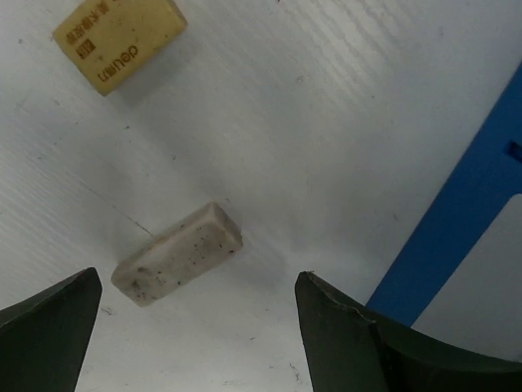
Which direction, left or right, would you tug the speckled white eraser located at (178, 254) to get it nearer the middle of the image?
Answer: Right.
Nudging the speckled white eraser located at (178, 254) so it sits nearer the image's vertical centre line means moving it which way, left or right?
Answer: Right.
